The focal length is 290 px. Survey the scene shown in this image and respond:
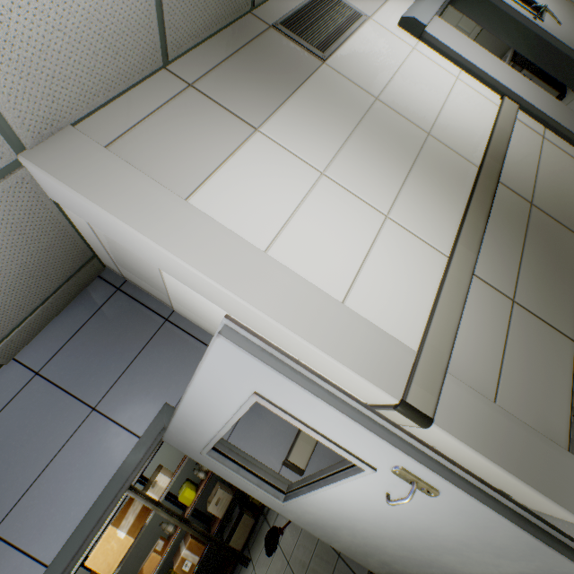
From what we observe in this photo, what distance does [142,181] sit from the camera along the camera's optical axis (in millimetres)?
1458

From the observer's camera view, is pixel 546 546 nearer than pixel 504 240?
Yes

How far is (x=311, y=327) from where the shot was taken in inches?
55.7

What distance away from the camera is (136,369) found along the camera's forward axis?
229 cm

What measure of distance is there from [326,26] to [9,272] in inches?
117

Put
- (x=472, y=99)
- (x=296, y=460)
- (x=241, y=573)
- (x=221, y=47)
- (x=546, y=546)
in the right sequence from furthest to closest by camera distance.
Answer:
(x=241, y=573) > (x=472, y=99) > (x=296, y=460) > (x=221, y=47) > (x=546, y=546)

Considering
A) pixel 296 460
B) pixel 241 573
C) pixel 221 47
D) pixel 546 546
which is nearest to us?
pixel 546 546

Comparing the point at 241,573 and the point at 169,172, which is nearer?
the point at 169,172

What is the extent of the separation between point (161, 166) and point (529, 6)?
544 cm

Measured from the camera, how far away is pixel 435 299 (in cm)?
167

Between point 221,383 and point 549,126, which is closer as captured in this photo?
point 221,383

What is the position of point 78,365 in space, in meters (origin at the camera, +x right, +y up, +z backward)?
(-1.60, -0.60, -2.20)

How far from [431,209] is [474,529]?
5.89ft

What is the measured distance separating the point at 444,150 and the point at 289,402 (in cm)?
225

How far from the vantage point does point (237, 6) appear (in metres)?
2.05

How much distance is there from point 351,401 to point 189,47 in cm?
234

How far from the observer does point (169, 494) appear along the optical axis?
5.00 meters

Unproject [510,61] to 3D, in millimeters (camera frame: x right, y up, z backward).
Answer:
(3119, 3144, -4000)

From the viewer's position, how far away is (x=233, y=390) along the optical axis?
1375 millimetres

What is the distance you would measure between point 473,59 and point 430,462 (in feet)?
11.5

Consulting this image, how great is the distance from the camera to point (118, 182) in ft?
4.67

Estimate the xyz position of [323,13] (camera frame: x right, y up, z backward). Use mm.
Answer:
(315, 2370, -2490)

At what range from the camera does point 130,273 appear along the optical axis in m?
2.24
